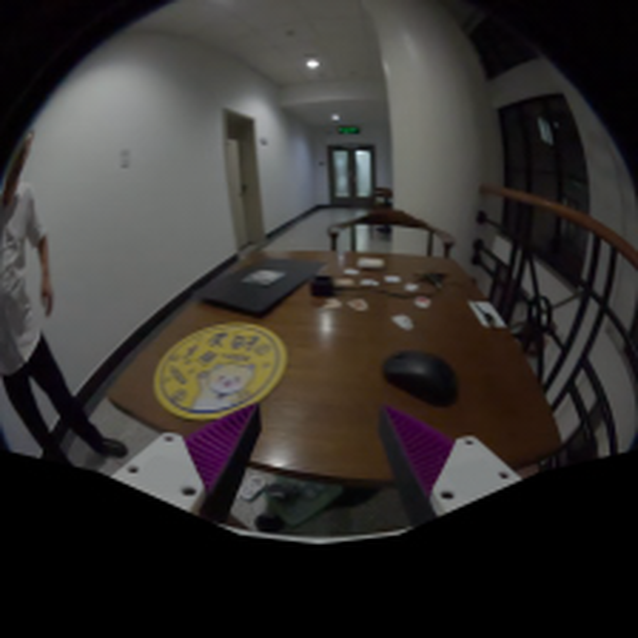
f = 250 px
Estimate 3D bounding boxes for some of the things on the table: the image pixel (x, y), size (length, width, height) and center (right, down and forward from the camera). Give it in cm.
black computer mouse: [425, 377]; [10.3, 4.3, 3.9]; [13.2, 7.7, 29.5] cm

